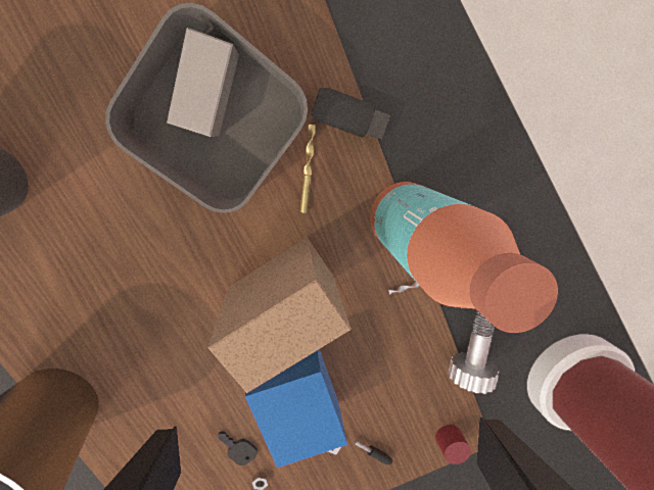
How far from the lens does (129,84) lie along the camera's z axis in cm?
22.0

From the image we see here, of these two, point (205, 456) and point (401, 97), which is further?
point (205, 456)

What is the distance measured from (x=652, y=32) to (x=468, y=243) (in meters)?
1.334

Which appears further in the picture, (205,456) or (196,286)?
(205,456)

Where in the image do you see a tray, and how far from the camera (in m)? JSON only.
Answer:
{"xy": [243, 125], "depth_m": 0.265}

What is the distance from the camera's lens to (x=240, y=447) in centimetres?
34.1

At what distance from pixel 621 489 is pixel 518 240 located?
32.7 cm

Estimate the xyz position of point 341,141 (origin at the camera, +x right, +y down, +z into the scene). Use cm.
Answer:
(1.1, -7.5, 27.8)

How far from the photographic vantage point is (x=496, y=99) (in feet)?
0.931

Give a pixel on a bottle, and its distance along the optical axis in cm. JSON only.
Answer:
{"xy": [463, 256], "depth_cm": 17.1}

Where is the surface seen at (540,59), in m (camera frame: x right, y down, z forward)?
(0.573, -0.500, 1.040)

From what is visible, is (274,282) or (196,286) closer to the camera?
(274,282)

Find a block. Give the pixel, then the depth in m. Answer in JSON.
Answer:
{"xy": [298, 411], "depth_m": 0.284}

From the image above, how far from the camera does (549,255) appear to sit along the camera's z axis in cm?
32.6

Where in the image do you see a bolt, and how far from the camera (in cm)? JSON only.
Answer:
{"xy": [475, 362], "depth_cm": 31.6}

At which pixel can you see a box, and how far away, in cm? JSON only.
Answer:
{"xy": [278, 316], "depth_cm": 21.4}

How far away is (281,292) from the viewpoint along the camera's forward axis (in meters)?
0.224

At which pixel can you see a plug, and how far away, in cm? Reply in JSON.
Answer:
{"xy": [348, 113], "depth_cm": 25.9}

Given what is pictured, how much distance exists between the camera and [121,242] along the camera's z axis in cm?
28.1

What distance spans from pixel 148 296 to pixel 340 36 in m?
0.237

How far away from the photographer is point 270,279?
0.257 m

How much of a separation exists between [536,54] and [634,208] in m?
0.580

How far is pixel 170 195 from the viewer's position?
0.904 feet
